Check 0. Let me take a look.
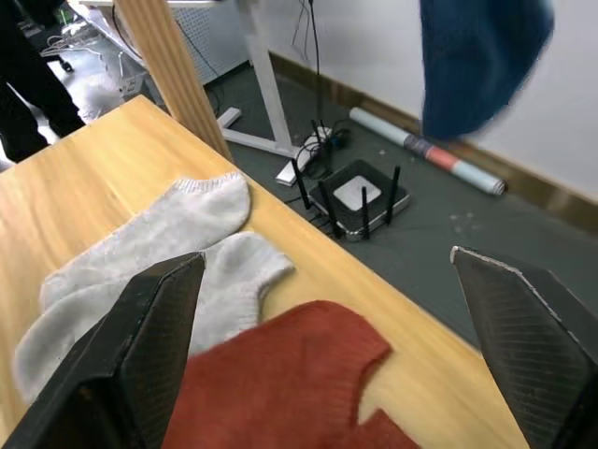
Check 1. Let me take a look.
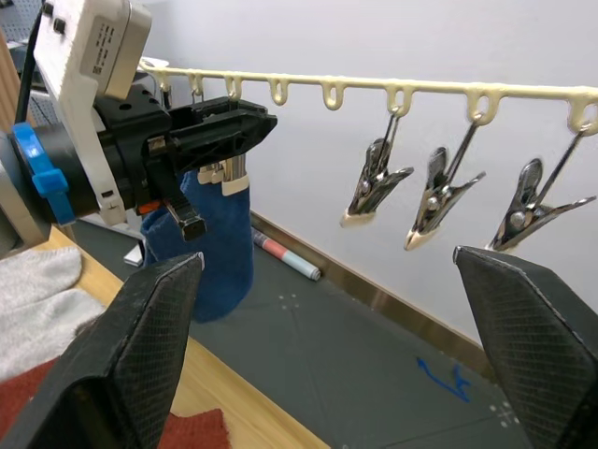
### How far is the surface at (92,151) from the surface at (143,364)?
around 5.0 inches

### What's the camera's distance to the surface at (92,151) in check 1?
around 6.3 inches

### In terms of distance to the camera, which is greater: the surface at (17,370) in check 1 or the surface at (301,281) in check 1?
the surface at (301,281) in check 1

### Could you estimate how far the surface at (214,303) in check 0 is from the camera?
around 9.7 inches

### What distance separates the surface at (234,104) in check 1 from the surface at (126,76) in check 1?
around 2.9 inches

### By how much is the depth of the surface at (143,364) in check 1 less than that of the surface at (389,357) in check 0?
5.6 inches

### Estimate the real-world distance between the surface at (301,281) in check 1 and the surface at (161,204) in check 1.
around 40.1 inches

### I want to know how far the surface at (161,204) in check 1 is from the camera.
around 7.9 inches

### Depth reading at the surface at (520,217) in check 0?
around 37.1 inches

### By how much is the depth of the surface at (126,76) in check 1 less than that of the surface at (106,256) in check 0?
5.4 inches

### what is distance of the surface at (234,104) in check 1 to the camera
around 8.8 inches

